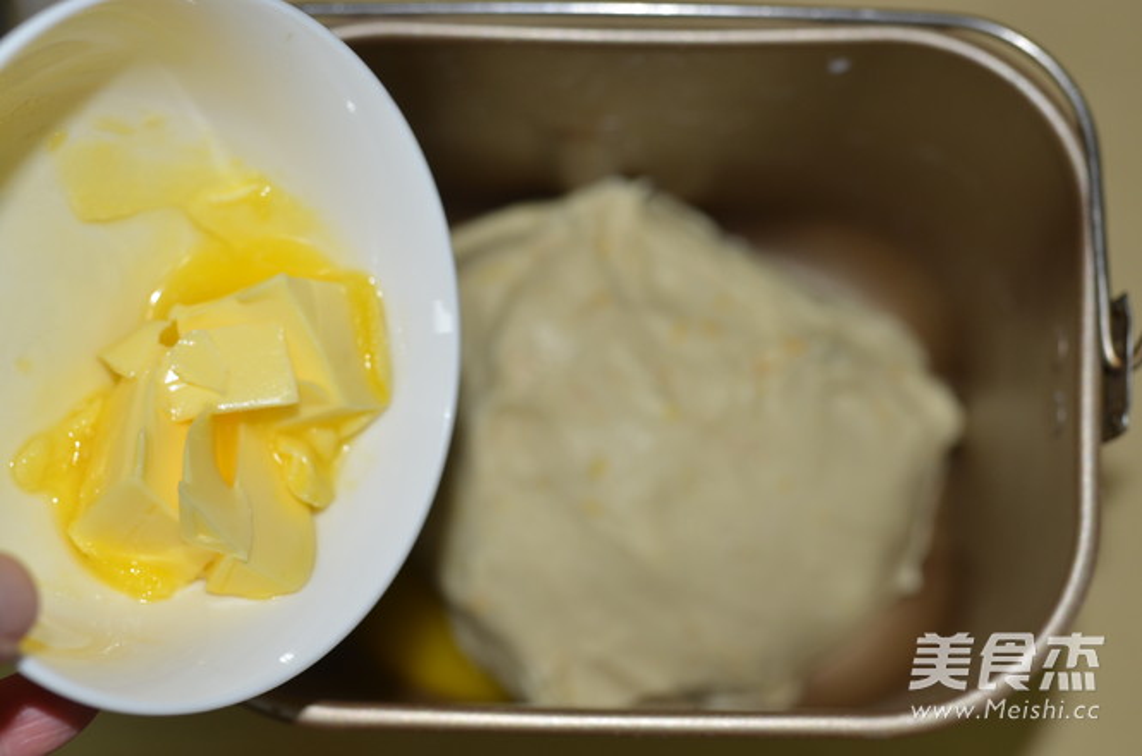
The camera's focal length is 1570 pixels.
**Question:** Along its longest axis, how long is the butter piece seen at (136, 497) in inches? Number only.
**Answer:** 1.3

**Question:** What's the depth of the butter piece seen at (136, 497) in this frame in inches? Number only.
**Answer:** 9.5

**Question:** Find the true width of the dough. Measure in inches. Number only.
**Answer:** 4.9

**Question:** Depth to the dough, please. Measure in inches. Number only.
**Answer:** 13.9

